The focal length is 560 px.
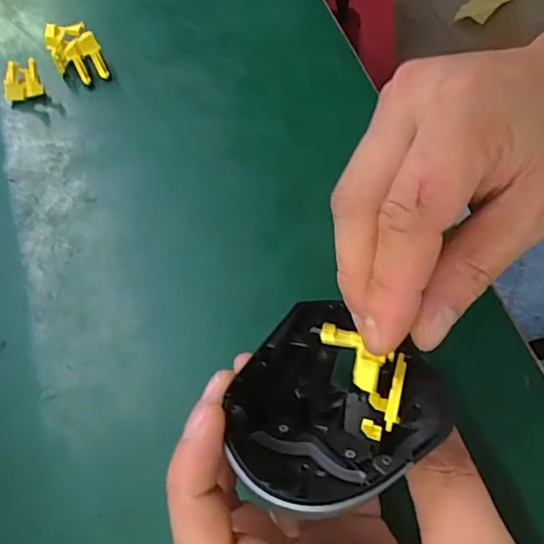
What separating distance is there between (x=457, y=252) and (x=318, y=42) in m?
0.26

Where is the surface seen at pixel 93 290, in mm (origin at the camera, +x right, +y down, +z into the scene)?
(-102, 10, 319)

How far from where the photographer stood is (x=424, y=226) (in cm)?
18.3

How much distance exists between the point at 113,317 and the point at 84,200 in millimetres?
86

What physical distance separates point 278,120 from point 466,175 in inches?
8.20

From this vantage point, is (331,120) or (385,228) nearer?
(385,228)

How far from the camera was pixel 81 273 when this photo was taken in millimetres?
325

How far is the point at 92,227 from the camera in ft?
1.12

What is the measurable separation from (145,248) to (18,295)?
75mm

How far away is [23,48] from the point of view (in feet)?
1.35

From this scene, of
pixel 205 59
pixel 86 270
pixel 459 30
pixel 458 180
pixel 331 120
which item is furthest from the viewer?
pixel 459 30

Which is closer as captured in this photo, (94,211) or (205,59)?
(94,211)

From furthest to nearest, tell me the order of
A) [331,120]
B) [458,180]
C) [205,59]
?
1. [205,59]
2. [331,120]
3. [458,180]

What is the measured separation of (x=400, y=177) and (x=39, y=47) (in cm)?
33.7

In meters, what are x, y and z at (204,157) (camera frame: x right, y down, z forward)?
(-0.044, -0.074, 0.361)

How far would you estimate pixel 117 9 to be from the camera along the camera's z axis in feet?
1.41

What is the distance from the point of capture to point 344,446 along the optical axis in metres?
0.21

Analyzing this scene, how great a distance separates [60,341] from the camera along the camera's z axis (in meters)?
0.31

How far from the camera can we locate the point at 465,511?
0.594ft

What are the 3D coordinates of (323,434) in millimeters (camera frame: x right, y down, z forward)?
(20, 63, 216)

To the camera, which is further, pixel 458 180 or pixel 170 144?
pixel 170 144

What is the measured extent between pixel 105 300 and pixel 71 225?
0.06m

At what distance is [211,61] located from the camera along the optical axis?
399 mm
